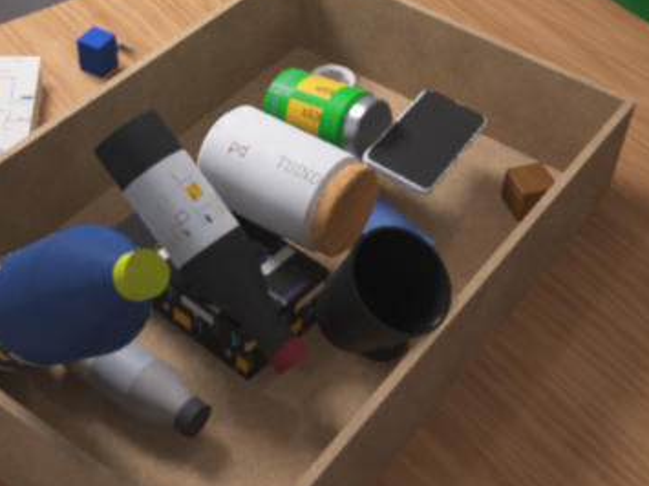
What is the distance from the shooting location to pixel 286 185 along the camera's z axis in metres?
0.90

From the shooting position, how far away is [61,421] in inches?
35.38

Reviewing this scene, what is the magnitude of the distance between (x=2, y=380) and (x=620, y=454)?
0.51 m

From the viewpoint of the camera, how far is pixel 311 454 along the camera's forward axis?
888 mm

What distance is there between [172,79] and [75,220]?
6.59 inches

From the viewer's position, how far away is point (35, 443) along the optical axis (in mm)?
767

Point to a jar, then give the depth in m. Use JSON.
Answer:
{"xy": [329, 110], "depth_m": 1.016}

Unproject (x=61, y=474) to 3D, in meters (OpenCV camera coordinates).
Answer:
(-0.181, 0.159, 0.772)

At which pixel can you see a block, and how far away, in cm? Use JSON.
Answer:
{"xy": [525, 189], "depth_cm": 105.7}

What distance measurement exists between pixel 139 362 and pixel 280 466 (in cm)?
13.8

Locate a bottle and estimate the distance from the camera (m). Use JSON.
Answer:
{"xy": [196, 231], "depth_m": 0.860}

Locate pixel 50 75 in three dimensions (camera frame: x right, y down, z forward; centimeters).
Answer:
(-30.1, -18.4, 120.7)

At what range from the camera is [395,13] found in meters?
1.14

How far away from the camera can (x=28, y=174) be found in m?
0.97

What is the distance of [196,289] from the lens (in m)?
0.88

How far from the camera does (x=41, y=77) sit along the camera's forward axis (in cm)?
118.6
